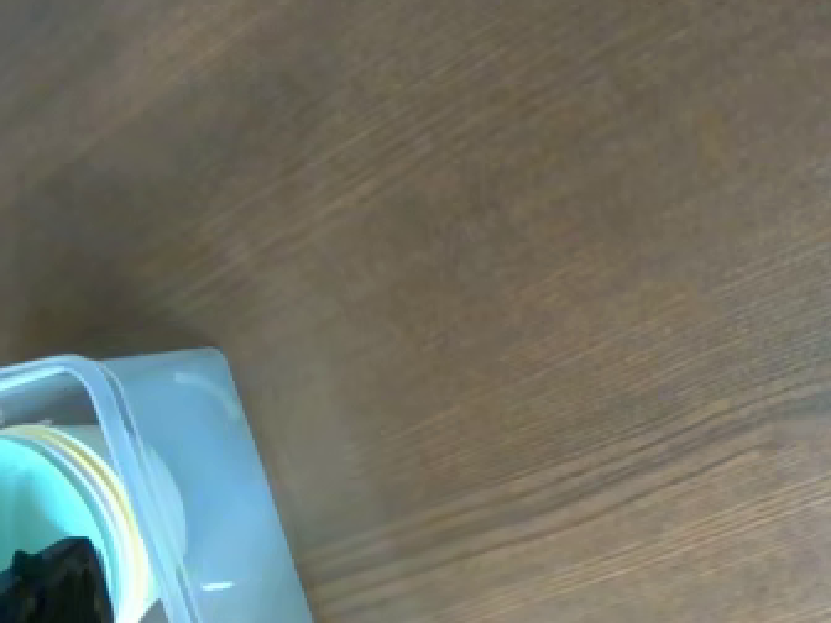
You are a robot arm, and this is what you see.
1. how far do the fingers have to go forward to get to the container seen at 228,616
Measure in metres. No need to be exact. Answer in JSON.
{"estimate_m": 0.18}
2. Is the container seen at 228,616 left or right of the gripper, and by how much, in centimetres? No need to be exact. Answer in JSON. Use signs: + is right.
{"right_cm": -11}
